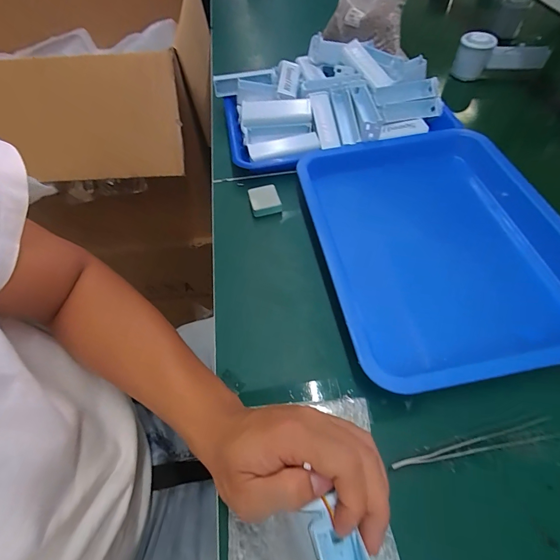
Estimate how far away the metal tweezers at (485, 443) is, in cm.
27.0
